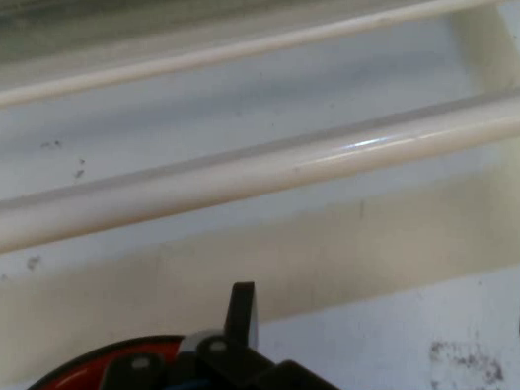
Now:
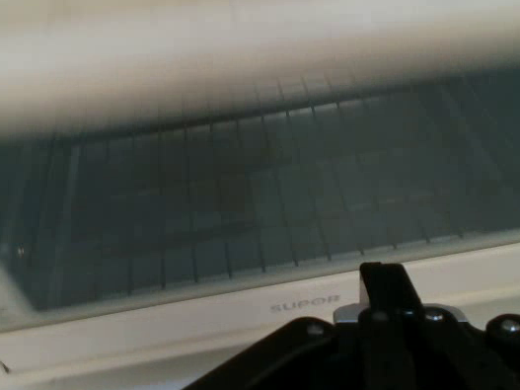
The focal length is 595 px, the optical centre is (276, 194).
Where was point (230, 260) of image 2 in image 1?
out of view
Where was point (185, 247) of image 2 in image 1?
out of view
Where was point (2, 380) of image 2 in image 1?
out of view
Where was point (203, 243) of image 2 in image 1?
out of view
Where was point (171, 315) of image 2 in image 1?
out of view
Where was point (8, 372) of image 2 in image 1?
out of view
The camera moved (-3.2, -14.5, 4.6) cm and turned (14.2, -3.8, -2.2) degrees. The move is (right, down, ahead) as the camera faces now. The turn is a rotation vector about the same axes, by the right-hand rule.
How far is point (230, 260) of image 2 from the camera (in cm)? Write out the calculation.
Match in image 1: out of view, so can't triangulate
Depth ≈ 41.7 cm
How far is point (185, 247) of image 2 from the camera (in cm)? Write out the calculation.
Match in image 1: out of view, so can't triangulate
Depth ≈ 42.1 cm
